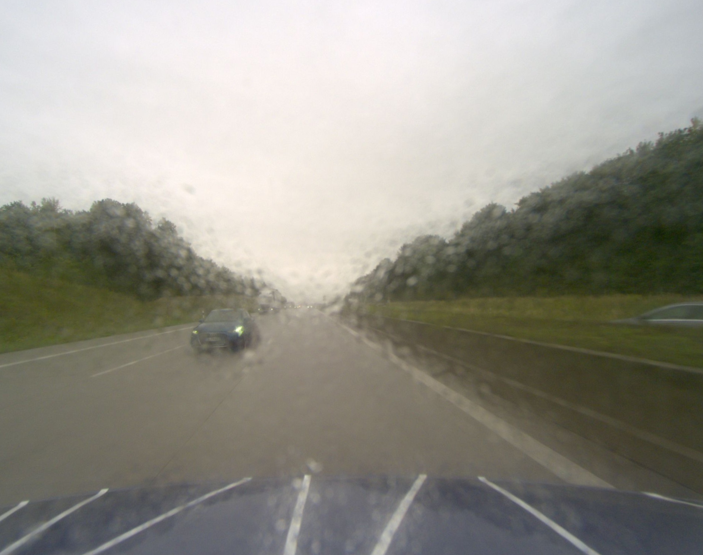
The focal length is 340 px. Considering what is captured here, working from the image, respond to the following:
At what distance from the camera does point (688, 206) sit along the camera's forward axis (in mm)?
39442

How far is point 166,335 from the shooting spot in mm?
18451

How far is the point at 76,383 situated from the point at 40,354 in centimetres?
771

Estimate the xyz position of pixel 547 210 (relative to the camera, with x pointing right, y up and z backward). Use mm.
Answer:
(33404, 11245, -65851)

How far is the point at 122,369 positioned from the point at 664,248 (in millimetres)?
55819

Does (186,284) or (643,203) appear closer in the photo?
(643,203)

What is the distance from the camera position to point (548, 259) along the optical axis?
65.6 m

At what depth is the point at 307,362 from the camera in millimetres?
9068

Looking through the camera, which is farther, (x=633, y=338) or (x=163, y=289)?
(x=163, y=289)

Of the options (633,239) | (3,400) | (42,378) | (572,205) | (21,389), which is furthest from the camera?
(572,205)

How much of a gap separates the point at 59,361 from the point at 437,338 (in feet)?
38.4

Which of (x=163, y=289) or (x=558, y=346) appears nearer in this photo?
(x=558, y=346)

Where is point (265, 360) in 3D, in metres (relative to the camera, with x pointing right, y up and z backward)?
(-2.62, -2.48, -9.62)

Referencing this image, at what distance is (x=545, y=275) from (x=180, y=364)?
6403 centimetres

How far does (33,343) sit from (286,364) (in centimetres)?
1356

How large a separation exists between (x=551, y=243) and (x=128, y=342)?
68.2 m

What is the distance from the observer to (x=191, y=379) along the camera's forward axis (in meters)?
7.14

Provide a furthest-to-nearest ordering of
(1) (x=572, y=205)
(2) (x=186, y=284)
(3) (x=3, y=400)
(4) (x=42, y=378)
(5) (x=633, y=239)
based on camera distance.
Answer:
(2) (x=186, y=284), (1) (x=572, y=205), (5) (x=633, y=239), (4) (x=42, y=378), (3) (x=3, y=400)

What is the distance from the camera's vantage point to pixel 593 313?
33.7 meters

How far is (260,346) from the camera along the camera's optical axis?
41.9 ft

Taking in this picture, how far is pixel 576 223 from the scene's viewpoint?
57256 mm

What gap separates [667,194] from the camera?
42426 mm

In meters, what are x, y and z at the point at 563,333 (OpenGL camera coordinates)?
(4.24, -1.19, -7.53)
